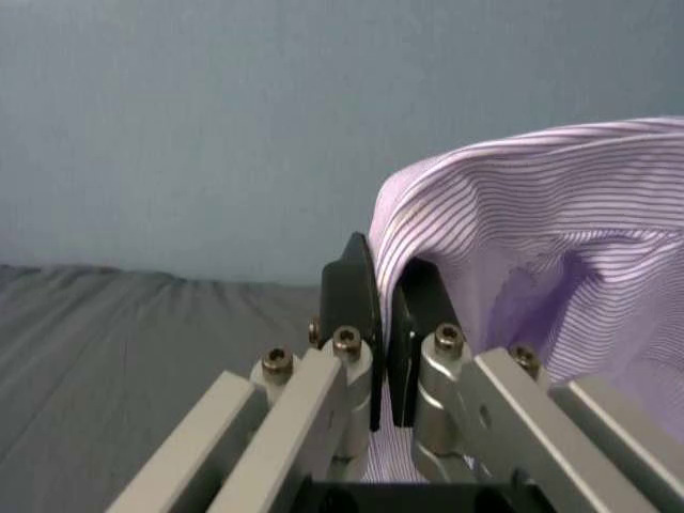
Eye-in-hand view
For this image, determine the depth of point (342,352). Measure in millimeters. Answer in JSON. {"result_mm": 91}
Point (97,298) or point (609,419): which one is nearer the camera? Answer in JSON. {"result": "point (609,419)"}
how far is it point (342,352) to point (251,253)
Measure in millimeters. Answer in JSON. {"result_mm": 536}
